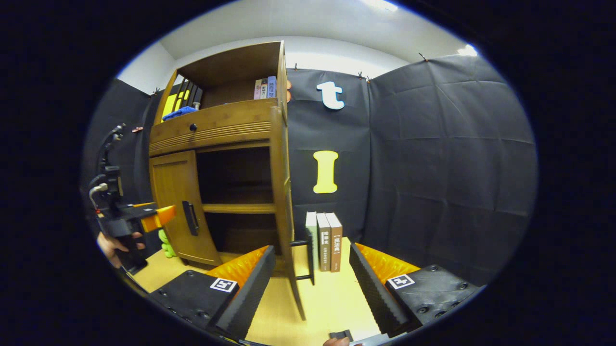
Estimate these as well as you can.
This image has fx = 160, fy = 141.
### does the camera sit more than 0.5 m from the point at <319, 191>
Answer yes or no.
yes

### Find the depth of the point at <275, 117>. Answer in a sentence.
From where the picture was taken, the point at <275, 117> is about 0.147 m away.

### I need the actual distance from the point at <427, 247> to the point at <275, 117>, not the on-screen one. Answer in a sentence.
From the point at <427, 247> to the point at <275, 117> it is 1.001 m.

